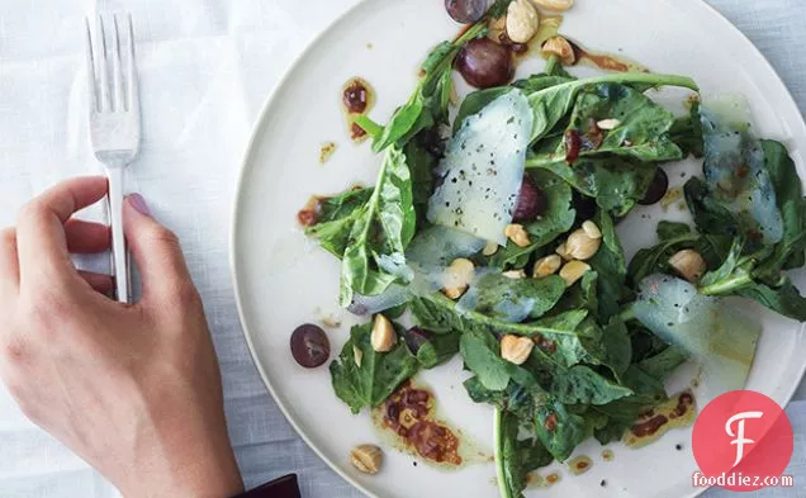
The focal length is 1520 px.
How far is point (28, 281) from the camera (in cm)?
67.2
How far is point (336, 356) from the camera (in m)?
0.70
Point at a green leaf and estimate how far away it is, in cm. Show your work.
Pixel: (569, 93)
Endpoints: (534, 110), (692, 80)
Span in pixels = sqrt((692 - 534)**2 + (110 - 80)**2) = 161 px
Actual span ~ 7.2 cm
Distance from the camera = focal length * actual span / span in pixels = 1520 * 7.2 / 161 = 68.0 cm
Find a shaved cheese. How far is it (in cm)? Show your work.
Pixel: (484, 170)
Endpoints: (461, 229), (515, 90)
Span in pixels = sqrt((515 - 461)**2 + (229 - 90)**2) = 149 px
Actual span ~ 6.7 cm
Distance from the camera = focal length * actual span / span in pixels = 1520 * 6.7 / 149 = 68.3 cm
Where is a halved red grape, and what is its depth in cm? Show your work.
Pixel: (484, 63)
Endpoints: (456, 56), (513, 72)
Span in pixels = sqrt((513 - 456)**2 + (72 - 56)**2) = 59 px
Actual span ~ 2.7 cm
Distance from the camera = focal length * actual span / span in pixels = 1520 * 2.7 / 59 = 69.6 cm
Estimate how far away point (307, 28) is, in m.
0.72
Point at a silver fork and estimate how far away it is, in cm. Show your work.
Pixel: (114, 129)
Endpoints: (112, 18), (122, 302)
Span in pixels = sqrt((122 - 112)**2 + (302 - 18)**2) = 284 px
Actual span ~ 13.1 cm
Distance from the camera = focal length * actual span / span in pixels = 1520 * 13.1 / 284 = 70.1 cm
